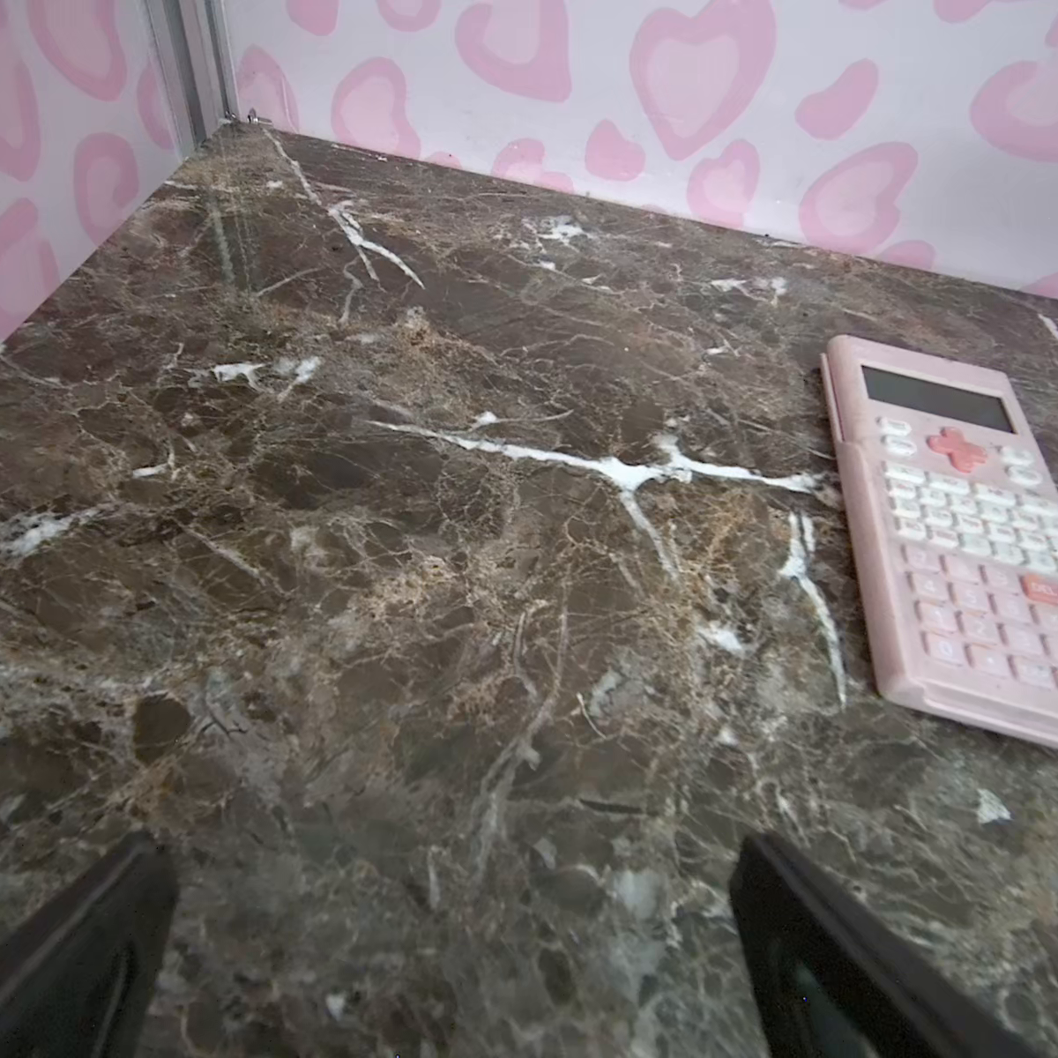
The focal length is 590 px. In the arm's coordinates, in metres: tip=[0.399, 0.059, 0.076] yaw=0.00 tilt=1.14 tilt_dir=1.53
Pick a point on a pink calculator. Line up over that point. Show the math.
Pink calculator: at (1003, 648)
Going straight down, the gripper lands at: (432, 921)
Error right in the picture ≈ 0.177 m
Error up in the picture ≈ 0.067 m
Picture right, in the arm's axes = (cos(yaw), sin(yaw)) = (cos(0.00), sin(0.00)) = (1.000, 0.000)
Picture up, in the arm's axes = (-sin(yaw), cos(yaw)) = (0.000, 1.000)
Move = error right * picture right + error up * picture up = 0.177 * (1.000, 0.000) + 0.067 * (0.000, 1.000) = (0.177, 0.067) m
New position = tip + move = (0.399, 0.059) + (0.177, 0.067) = (0.576, 0.126) m
Length of the move = sqrt(0.177^2 + 0.067^2) = 0.189 m
Lined up to begin with (within 0.02 m)? 0.189 >= 0.02, so no
